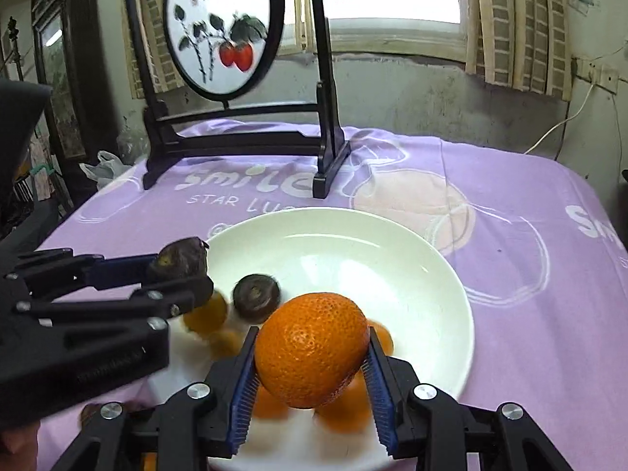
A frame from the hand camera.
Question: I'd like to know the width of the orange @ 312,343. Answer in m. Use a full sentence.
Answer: The orange @ 312,343 measures 0.034 meters across.

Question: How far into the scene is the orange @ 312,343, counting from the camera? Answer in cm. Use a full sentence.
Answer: Relative to the camera, the orange @ 312,343 sits at a depth of 9.1 centimeters.

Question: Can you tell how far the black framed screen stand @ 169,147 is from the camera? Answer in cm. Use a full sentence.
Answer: The estimated depth of the black framed screen stand @ 169,147 from the camera is 51.2 centimeters.

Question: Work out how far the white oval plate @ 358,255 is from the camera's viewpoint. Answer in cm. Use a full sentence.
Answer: From the lens, the white oval plate @ 358,255 is about 28.6 centimeters away.

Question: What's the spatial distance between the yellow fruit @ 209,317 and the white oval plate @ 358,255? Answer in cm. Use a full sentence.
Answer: The estimated distance from the white oval plate @ 358,255 to the yellow fruit @ 209,317 is 14.8 centimeters.

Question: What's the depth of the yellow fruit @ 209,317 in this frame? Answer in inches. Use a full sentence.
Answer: The yellow fruit @ 209,317 sits 8.7 inches from the camera.

